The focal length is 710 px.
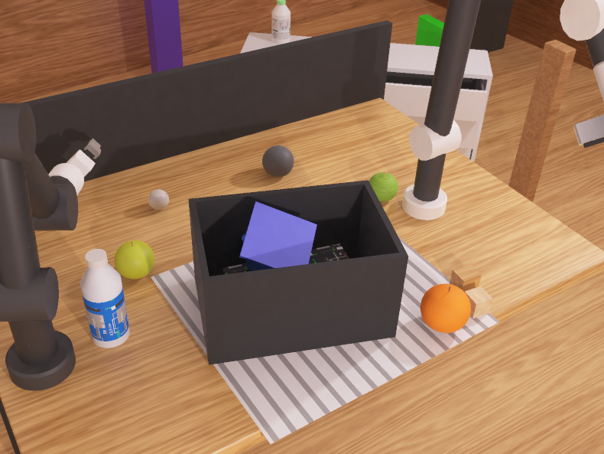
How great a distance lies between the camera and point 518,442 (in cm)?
199.2

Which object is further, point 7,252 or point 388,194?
point 388,194

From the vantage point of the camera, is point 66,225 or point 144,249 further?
point 144,249

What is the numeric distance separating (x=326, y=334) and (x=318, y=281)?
0.376 feet

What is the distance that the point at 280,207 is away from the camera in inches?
46.02

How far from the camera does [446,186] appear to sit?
4.870 ft

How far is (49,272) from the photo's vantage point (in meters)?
0.970

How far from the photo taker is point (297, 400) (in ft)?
3.394

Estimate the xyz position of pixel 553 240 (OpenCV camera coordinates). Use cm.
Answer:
(47.8, 2.5, 135.3)

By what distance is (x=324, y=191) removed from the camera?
3.836 ft

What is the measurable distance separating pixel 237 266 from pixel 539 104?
1723 millimetres

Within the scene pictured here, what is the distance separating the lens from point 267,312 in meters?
1.042

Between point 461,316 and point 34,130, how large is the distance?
2.226ft

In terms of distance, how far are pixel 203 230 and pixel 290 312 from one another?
21.9cm

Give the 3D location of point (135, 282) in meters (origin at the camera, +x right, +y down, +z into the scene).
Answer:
(-0.286, 0.096, 1.222)

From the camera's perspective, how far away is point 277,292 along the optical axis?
1.021 m

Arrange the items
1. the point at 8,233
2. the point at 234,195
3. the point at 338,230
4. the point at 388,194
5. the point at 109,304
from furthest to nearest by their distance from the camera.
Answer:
1. the point at 388,194
2. the point at 338,230
3. the point at 234,195
4. the point at 109,304
5. the point at 8,233
